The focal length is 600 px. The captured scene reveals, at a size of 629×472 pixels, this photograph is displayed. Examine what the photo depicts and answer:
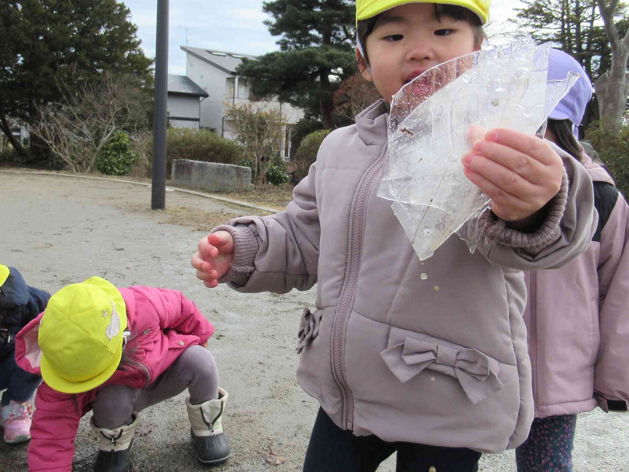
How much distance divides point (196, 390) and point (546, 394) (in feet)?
4.28

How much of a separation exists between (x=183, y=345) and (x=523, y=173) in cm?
172

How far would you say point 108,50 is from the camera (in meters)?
20.3

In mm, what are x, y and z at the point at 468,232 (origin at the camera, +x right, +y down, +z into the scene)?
(284, -8, 1127)

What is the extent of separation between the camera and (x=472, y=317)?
120 centimetres

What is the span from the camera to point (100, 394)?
2129 millimetres

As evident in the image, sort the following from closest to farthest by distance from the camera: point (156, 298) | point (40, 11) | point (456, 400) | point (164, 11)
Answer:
point (456, 400) → point (156, 298) → point (164, 11) → point (40, 11)

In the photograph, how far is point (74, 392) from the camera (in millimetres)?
1905

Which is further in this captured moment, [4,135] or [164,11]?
[4,135]

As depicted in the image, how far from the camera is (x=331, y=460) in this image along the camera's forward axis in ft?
4.65

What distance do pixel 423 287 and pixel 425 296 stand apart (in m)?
0.02

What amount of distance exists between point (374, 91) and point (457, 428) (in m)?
13.7

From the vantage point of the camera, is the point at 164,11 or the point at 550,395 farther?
the point at 164,11

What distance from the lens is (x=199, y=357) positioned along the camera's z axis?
7.67 feet

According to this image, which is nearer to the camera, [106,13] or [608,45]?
[106,13]

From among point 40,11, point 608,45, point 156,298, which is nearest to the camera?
point 156,298

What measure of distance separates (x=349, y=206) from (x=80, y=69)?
2001cm

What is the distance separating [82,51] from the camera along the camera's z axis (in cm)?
1937

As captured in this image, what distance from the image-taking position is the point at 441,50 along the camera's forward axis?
130cm

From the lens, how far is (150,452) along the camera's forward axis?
2306mm

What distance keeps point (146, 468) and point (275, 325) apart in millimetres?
1616

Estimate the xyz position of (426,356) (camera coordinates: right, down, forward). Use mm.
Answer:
(217, 234, 1197)

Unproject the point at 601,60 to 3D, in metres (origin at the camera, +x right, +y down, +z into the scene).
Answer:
(12.71, -7.79, 26.80)
